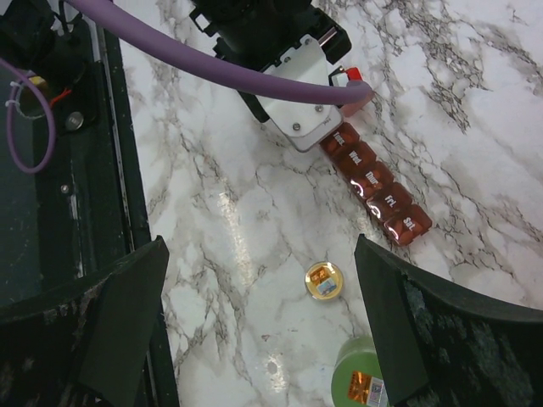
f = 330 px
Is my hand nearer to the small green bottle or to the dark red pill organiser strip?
The small green bottle.

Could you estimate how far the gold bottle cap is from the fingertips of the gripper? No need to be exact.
~198mm.

